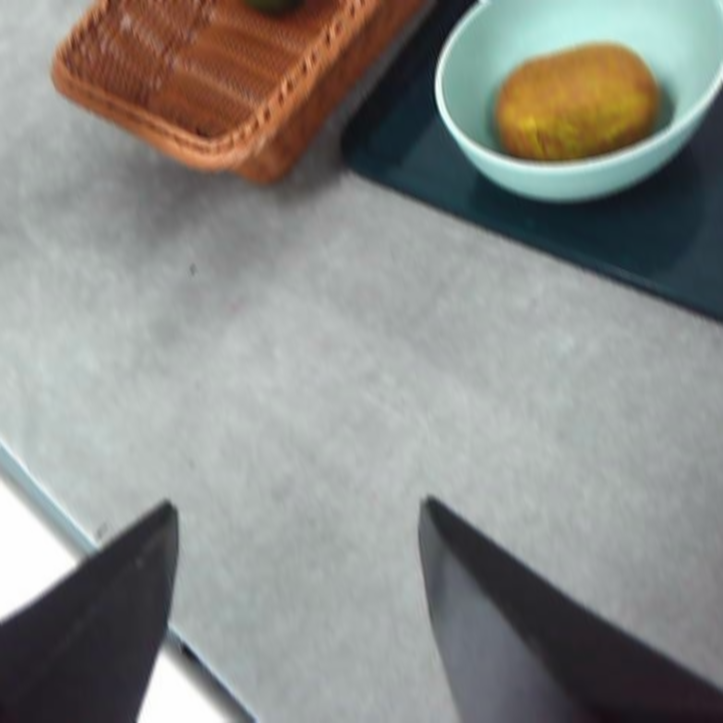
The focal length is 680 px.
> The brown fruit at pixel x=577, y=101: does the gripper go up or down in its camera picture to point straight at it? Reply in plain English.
The gripper should go up.
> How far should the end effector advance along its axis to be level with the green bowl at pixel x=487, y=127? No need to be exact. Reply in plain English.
Around 10in forward.
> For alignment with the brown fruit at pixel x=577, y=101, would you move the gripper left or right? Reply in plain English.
The brown fruit at pixel x=577, y=101? right.
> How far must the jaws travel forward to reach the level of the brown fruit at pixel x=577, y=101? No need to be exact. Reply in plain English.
8in ahead.
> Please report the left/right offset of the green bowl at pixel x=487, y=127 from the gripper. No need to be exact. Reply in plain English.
Around 4in to the right.
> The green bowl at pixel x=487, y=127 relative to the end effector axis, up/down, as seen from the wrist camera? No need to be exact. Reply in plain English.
Around 2in up, I think.
